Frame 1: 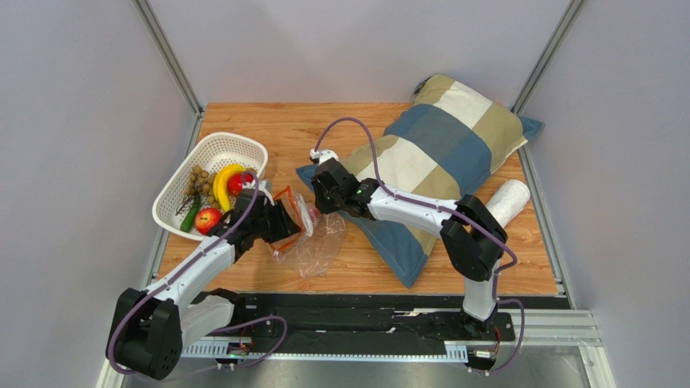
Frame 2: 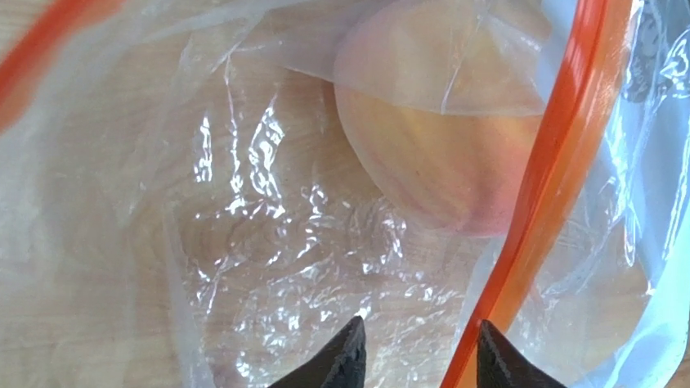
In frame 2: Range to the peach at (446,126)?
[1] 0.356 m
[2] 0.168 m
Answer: 2
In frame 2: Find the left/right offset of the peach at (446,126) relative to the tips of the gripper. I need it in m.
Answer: 0.007 m right
